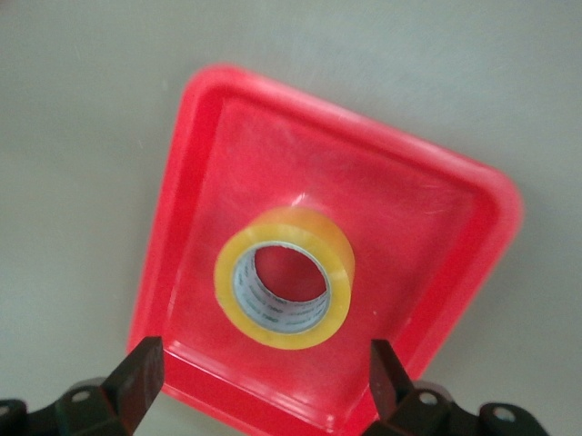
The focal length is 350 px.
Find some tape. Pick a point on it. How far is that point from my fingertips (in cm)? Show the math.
Where the fingertips would meet: at (270, 347), depth ≈ 16.4 cm
Tape: at (279, 322), depth ≈ 30.3 cm
Forward = object depth − fingertip depth = 30.3 − 16.4 = 13.9 cm
Right of the fingertips ≈ -0.1 cm
Down from the fingertips ≈ 2.9 cm
Total distance = √(forward² + right² + down²) = √(13.9² + (-0.1)² + 2.9²) = 14.2 cm
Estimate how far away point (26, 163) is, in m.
0.36
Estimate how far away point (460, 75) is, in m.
0.25
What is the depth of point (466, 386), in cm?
32.3
